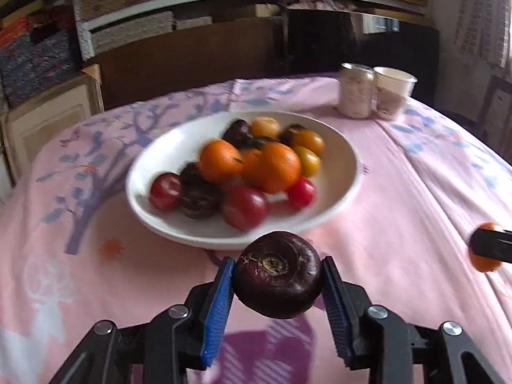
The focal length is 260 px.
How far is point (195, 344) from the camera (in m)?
0.067
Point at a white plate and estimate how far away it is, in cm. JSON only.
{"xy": [337, 183], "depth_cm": 26.3}
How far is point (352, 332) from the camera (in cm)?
7.1
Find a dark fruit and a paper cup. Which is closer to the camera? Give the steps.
Dark fruit: pixel (277, 271), depth ~ 10.7 cm
Paper cup: pixel (395, 85), depth ~ 36.1 cm
Comparison: 10.7 < 36.1
Closer: dark fruit
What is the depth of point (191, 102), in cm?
47.5
